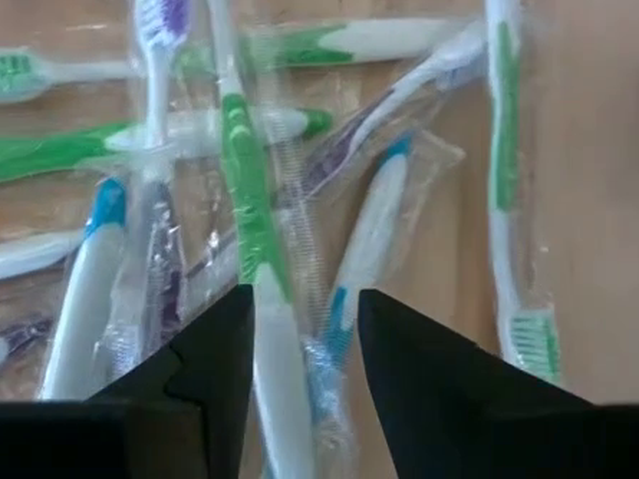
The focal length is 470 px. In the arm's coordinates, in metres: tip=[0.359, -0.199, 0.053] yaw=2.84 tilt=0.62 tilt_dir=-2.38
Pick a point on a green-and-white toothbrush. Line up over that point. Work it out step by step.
Green-and-white toothbrush: at (250, 208)
Where the gripper would land: (278, 306)
Error right in the image ≈ -0.008 m
Error up in the image ≈ 0.028 m
Image right, in the arm's axes = (cos(yaw), sin(yaw)) = (cos(2.84), sin(2.84)) = (-0.955, 0.297)
Image up, in the arm's axes = (-sin(yaw), cos(yaw)) = (-0.297, -0.955)
Move = error right × image right + error up × image up = -0.008 × (-0.955, 0.297) + 0.028 × (-0.297, -0.955) = (-0.001, -0.029) m
Target = tip + move = (0.359, -0.199) + (-0.001, -0.029) = (0.358, -0.228) m
Length of the move = √((-0.001)² + (-0.029)²) = 0.029 m
Lined up before moving (within 0.02 m)? 0.029 ≥ 0.02, so no
